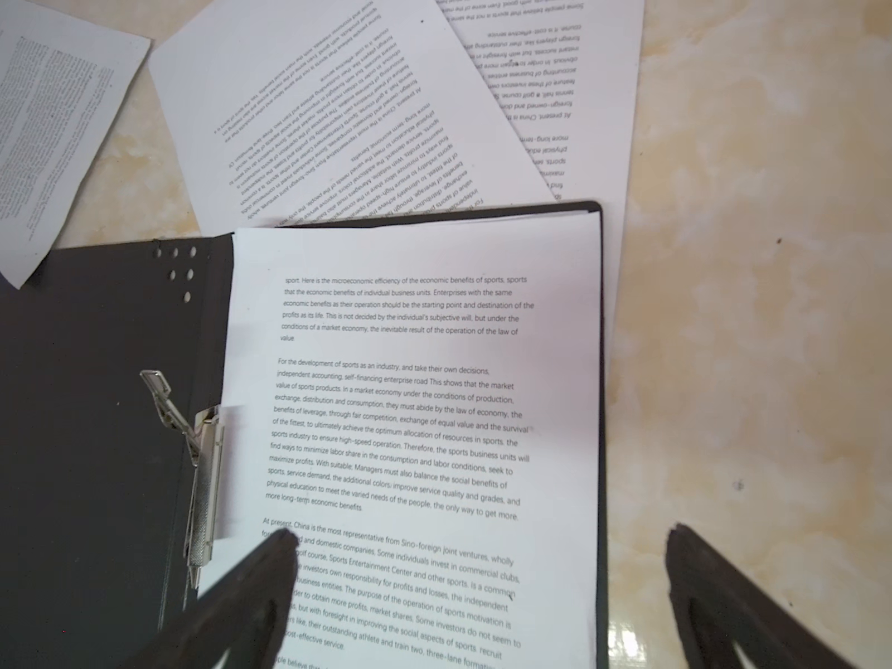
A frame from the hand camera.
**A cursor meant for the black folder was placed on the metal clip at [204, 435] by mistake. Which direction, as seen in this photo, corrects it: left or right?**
Left.

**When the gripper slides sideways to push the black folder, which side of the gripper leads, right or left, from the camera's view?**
Left.

